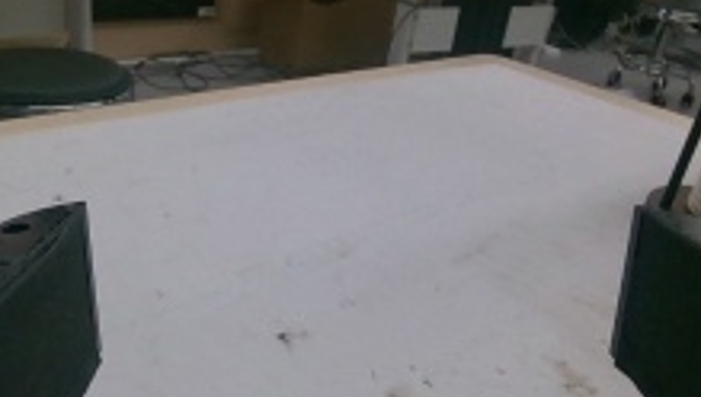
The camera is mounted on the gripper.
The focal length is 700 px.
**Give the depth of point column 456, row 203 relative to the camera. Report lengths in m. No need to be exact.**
About 0.42 metres

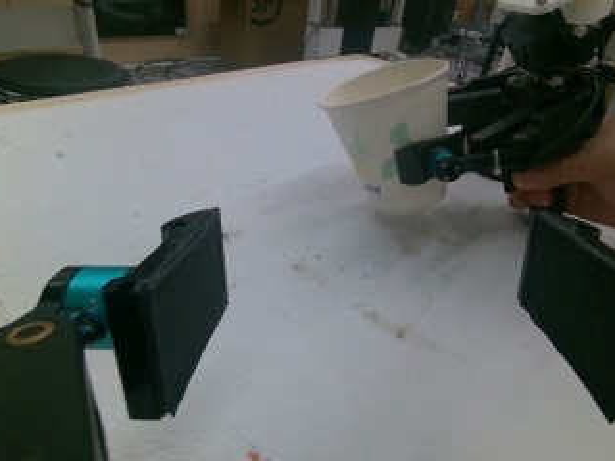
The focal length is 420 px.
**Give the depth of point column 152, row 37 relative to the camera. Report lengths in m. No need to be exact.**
About 2.55 metres

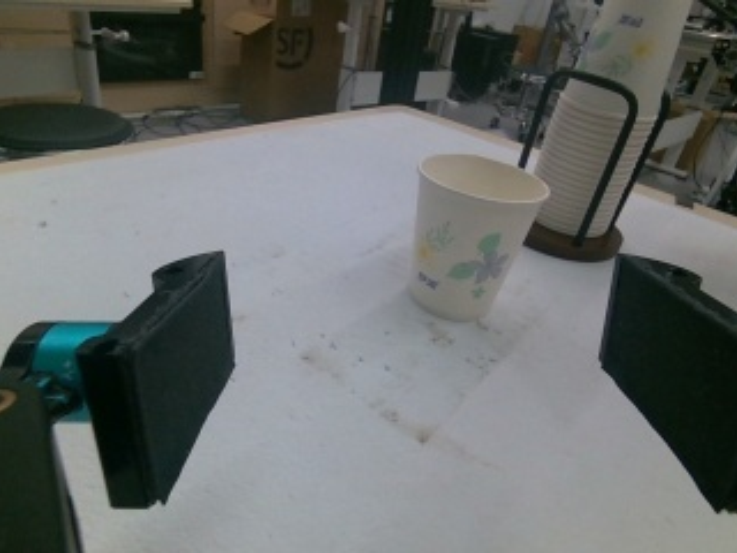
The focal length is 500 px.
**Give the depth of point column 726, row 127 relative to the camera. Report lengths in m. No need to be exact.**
About 2.71 metres

